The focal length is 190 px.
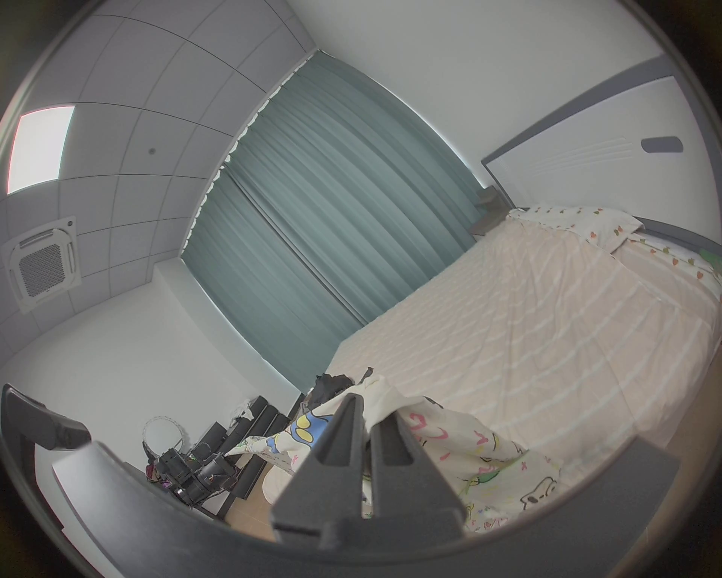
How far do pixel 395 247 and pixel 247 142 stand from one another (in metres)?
2.02

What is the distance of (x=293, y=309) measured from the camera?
2211 mm

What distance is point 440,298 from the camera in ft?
3.71

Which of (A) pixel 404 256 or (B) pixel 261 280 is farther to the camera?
(B) pixel 261 280

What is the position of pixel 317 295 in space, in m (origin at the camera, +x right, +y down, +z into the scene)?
(-0.461, 0.069, 2.083)

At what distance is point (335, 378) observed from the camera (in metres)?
1.06

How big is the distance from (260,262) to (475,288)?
214.0 cm

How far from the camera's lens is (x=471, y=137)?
985mm

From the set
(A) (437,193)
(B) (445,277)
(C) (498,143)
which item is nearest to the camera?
(C) (498,143)

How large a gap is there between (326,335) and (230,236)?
5.542ft

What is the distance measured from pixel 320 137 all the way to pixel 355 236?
1037 mm

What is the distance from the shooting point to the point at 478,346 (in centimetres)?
60.0

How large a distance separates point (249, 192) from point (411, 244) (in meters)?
1.82

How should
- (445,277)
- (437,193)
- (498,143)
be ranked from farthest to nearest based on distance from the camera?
(437,193), (445,277), (498,143)

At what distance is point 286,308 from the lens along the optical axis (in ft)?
7.30

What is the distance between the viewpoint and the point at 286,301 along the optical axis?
86.36 inches

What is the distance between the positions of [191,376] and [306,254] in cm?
221.2

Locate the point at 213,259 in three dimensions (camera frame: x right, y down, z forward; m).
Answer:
(-1.991, -0.397, 2.231)

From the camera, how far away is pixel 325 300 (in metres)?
2.08

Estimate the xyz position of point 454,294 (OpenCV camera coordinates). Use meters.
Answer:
(0.526, 0.032, 1.030)

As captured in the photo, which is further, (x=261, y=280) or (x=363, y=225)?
(x=261, y=280)

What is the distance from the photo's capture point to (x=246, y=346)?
2490 millimetres

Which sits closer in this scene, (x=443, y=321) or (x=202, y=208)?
(x=443, y=321)
